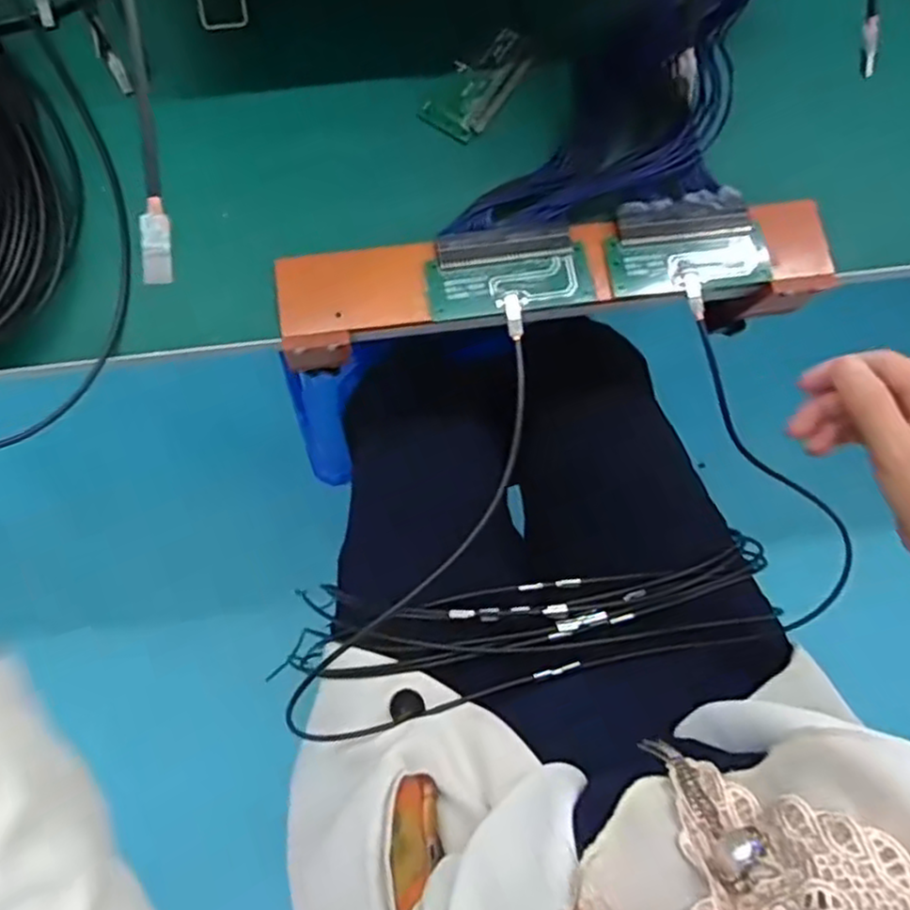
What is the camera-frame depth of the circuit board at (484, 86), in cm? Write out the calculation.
Edge pixels: (524, 36), (441, 133)
True span across the line of sight ≈ 8.4 cm
Span in the image = √((524 - 441)² + (133 - 36)²) = 128 px
Focal length ≈ 690 px
Depth = focal length · true span / span in the image = 690 · 8.4 / 128 = 45.3 cm
